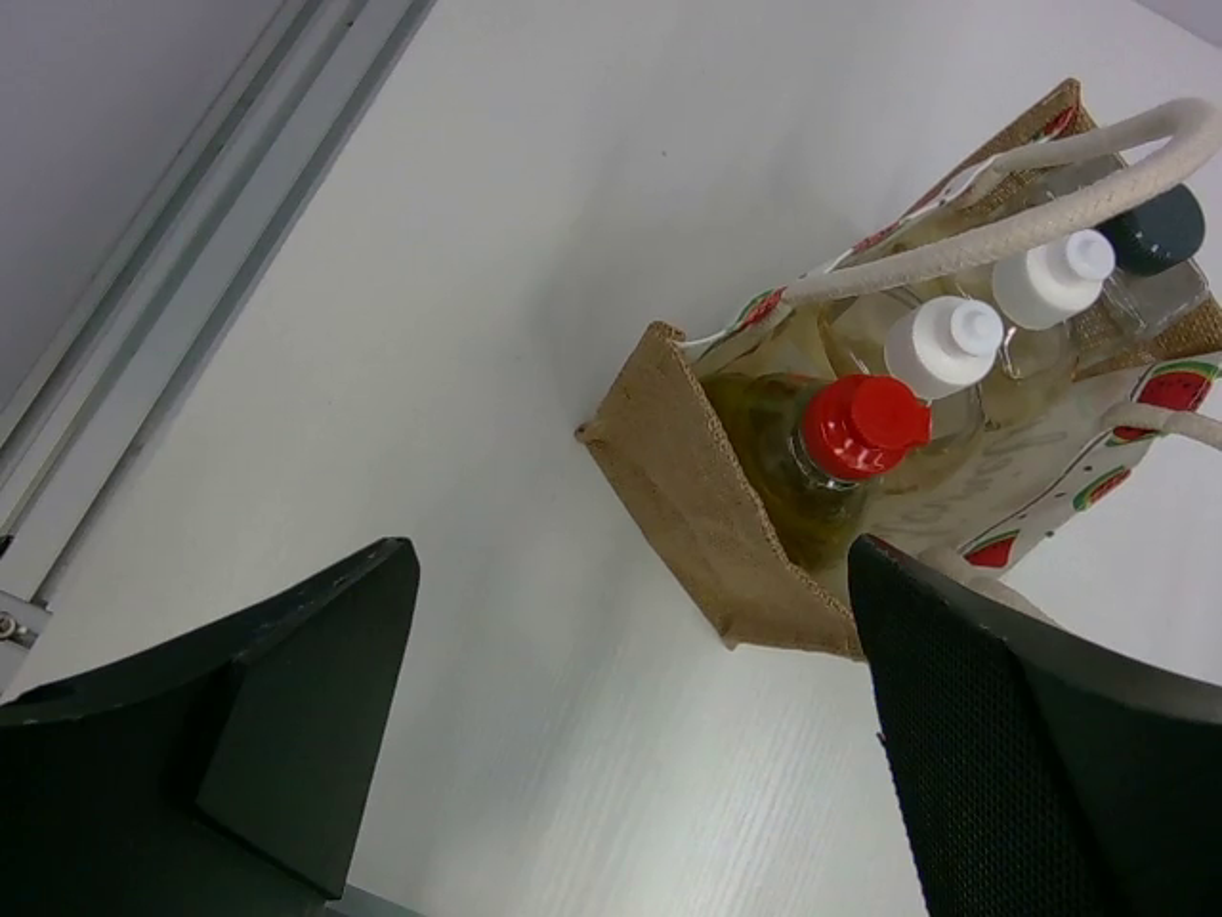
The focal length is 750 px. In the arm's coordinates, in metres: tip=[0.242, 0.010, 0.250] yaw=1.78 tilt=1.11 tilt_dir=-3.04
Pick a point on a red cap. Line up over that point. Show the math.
Red cap: at (863, 421)
Going straight down, the gripper lands at: (536, 603)
Offset right in the picture ≈ 0.074 m
Offset up in the picture ≈ 0.041 m
Picture right, in the arm's axes = (cos(yaw), sin(yaw)) = (cos(1.78), sin(1.78)) = (-0.208, 0.978)
Picture up, in the arm's axes = (-sin(yaw), cos(yaw)) = (-0.978, -0.208)
Move = offset right * picture right + offset up * picture up = 0.074 * (-0.208, 0.978) + 0.041 * (-0.978, -0.208) = (-0.055, 0.064) m
New position = tip + move = (0.242, 0.010) + (-0.055, 0.064) = (0.187, 0.074) m
Length of the move = sqrt((-0.055)^2 + 0.064^2) = 0.084 m
Already lined up (within 0.02 m)? 0.084 >= 0.02, so no
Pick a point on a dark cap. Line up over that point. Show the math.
Dark cap: at (1156, 237)
Going straight down, the gripper lands at: (536, 603)
Offset right in the picture ≈ 0.201 m
Offset up in the picture ≈ 0.120 m
Picture right, in the arm's axes = (cos(yaw), sin(yaw)) = (cos(1.78), sin(1.78)) = (-0.208, 0.978)
Picture up, in the arm's axes = (-sin(yaw), cos(yaw)) = (-0.978, -0.208)
Move = offset right * picture right + offset up * picture up = 0.201 * (-0.208, 0.978) + 0.120 * (-0.978, -0.208) = (-0.159, 0.172) m
New position = tip + move = (0.242, 0.010) + (-0.159, 0.172) = (0.083, 0.182) m
Length of the move = sqrt((-0.159)^2 + 0.172^2) = 0.234 m
Already lined up (within 0.02 m)? 0.234 >= 0.02, so no
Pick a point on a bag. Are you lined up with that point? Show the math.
Bag: at (655, 438)
Going straight down, the gripper lands at: (536, 603)
Offset right in the picture ≈ 0.040 m
Offset up in the picture ≈ 0.063 m
Picture right, in the arm's axes = (cos(yaw), sin(yaw)) = (cos(1.78), sin(1.78)) = (-0.208, 0.978)
Picture up, in the arm's axes = (-sin(yaw), cos(yaw)) = (-0.978, -0.208)
Move = offset right * picture right + offset up * picture up = 0.040 * (-0.208, 0.978) + 0.063 * (-0.978, -0.208) = (-0.070, 0.026) m
New position = tip + move = (0.242, 0.010) + (-0.070, 0.026) = (0.172, 0.036) m
Length of the move = sqrt((-0.070)^2 + 0.026^2) = 0.075 m
Lined up (within 0.02 m)? 0.075 >= 0.02, so no
